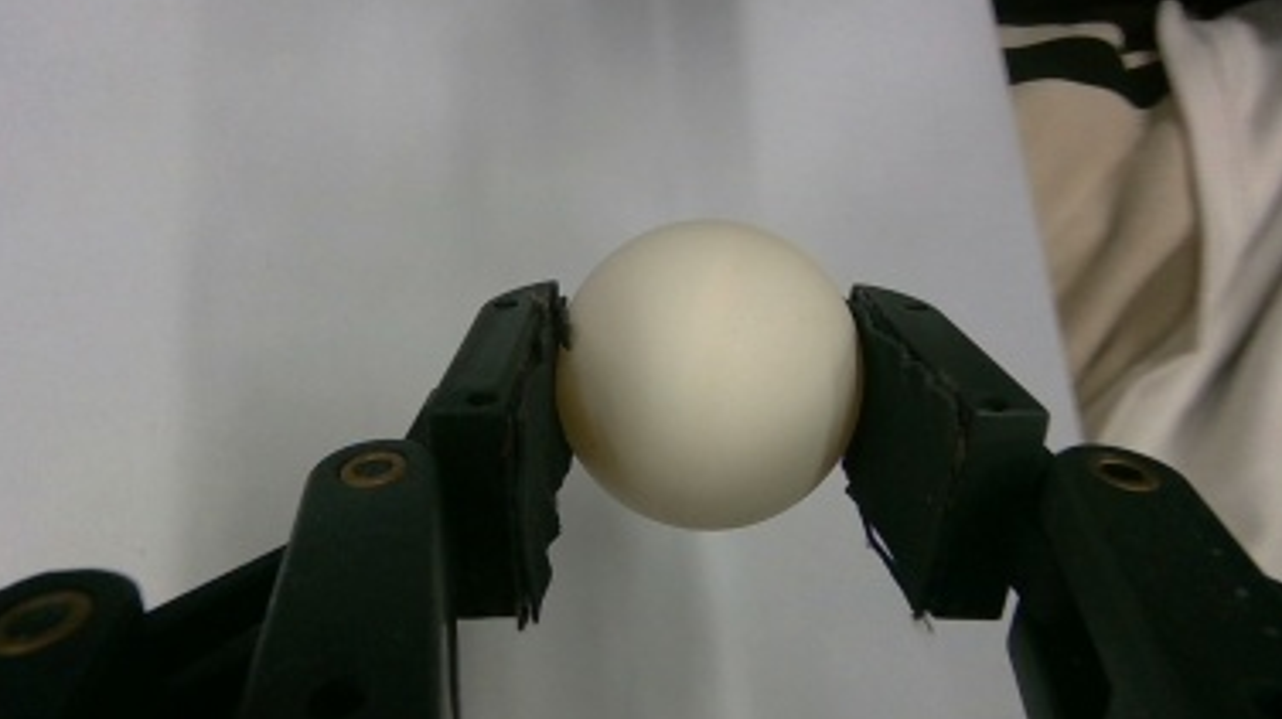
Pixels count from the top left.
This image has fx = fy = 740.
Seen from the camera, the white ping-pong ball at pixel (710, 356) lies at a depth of 7.3cm.
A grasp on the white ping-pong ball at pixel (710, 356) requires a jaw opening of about 3.3cm.
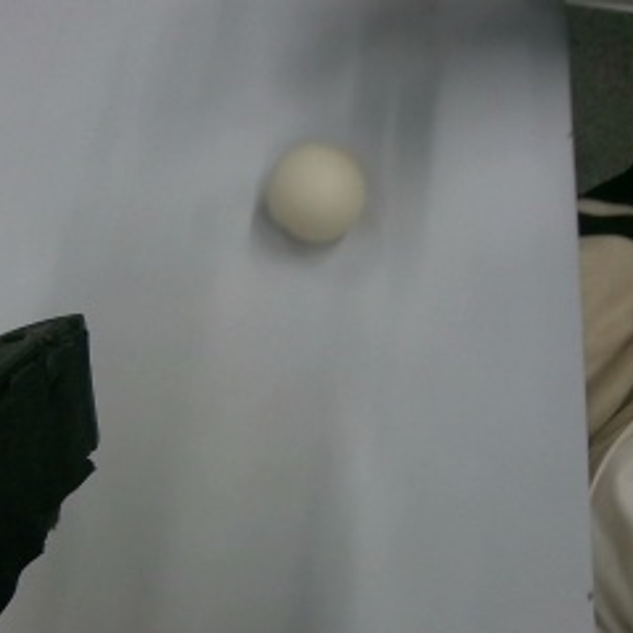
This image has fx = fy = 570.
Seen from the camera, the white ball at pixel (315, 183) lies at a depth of 21.7cm.
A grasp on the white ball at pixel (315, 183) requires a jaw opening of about 3.8cm.
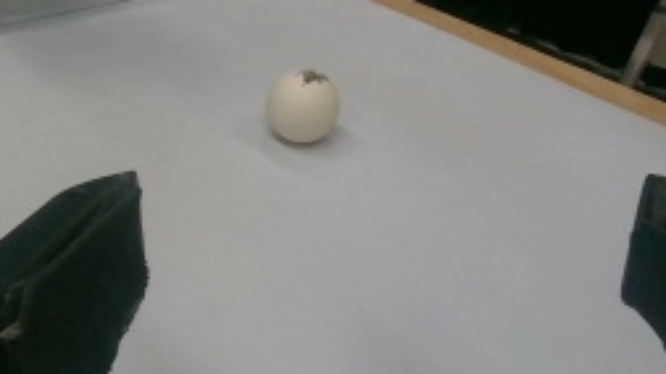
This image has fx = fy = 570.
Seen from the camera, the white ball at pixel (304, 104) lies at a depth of 29.2cm.
